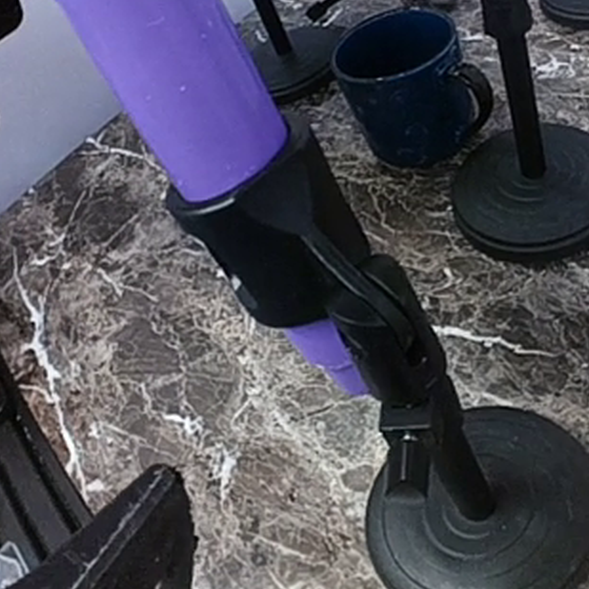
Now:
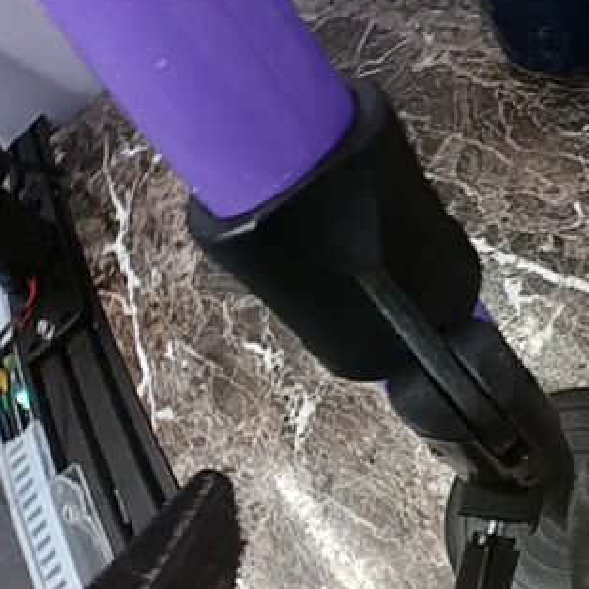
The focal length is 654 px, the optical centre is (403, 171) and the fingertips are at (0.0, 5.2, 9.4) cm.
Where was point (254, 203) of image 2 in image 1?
[230, 186]
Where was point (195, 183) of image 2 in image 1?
[189, 177]
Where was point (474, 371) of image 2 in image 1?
[382, 284]
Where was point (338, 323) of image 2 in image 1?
[280, 275]
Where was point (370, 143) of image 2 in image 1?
[305, 145]
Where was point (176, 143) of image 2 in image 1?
[179, 148]
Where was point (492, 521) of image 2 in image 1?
[406, 433]
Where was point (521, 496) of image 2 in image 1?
[424, 407]
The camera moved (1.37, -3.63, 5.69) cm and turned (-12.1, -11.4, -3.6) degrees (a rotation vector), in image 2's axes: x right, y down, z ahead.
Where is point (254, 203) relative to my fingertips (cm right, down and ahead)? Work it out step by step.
Same point in image 1: (230, 186)
Lens distortion: small
Without the rotation = (230, 186) rotated by (12.1, 11.4, 3.6) degrees = (366, 41)
Disparity in y = 41 − 203 = -162 px
Pixels from centre = 41 − 171 = -130 px
Depth = (focal length × move down − pixels from centre × move ahead) / disparity = (654 × (-3.63) − (-130) × 5.69) / (-162) = (-2374.02 − (-739.7)) / (-162) = -1634.32 / (-162) = 10.1 cm
Right of the camera = (x − centre x) × depth / focal length = (254 − 403) × 10.1 / 654 = -2.3 cm
Down from the camera = (y − centre y) × depth / focal length = (203 − 171) × 10.1 / 654 = 0.5 cm
Offset = (right, down, depth) − fingertips = (-2.3, 0.5, 10.1) − (0.0, 5.2, 9.4) = (-2.3, -4.7, 0.7) cm
Between the fingers? no
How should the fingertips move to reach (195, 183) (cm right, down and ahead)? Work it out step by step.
Same point in image 1: (189, 177)
Lens distortion: small
Without the rotation = (189, 177) rotated by (12.1, 11.4, 3.6) degrees = (328, 30)
Disparity in y = 30 − 183 = -153 px
Pixels from centre = 30 − 171 = -141 px
Depth = (focal length × move down − pixels from centre × move ahead) / disparity = (654 × (-3.63) − (-141) × 5.69) / (-153) = (-2374.02 − (-802.29)) / (-153) = -1571.73 / (-153) = 10.3 cm
Right of the camera = (x − centre x) × depth / focal length = (195 − 403) × 10.3 / 654 = -3.3 cm
Down from the camera = (y − centre y) × depth / focal length = (183 − 171) × 10.3 / 654 = 0.2 cm
Offset = (right, down, depth) − fingertips = (-3.3, 0.2, 10.3) − (0.0, 5.2, 9.4) = (-3.3, -5.0, 0.9) cm
Between the fingers? no
